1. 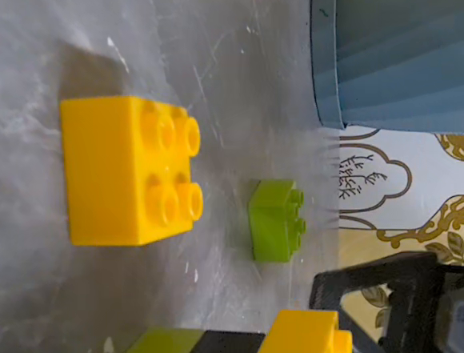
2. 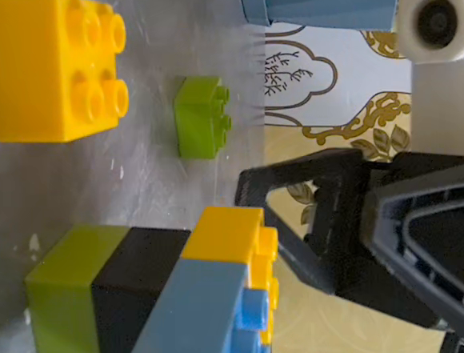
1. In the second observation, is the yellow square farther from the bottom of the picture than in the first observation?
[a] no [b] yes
b
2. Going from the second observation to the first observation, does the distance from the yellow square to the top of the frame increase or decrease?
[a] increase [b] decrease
a
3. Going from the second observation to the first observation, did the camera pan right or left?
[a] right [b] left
b
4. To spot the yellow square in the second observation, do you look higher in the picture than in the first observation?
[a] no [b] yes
b
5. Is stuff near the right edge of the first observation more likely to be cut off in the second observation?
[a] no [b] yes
a
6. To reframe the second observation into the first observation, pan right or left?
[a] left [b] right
a
